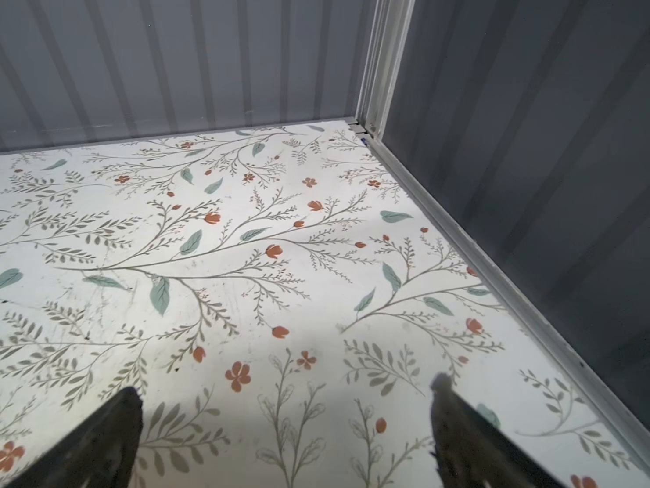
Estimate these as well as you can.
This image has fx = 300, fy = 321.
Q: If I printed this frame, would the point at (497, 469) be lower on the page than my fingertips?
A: Yes
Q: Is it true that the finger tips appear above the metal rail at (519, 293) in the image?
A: No
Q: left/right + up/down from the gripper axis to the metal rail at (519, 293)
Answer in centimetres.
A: Right by 21.2 cm, then down by 7.5 cm
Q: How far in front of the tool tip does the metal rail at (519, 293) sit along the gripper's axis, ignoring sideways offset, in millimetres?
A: 151 mm
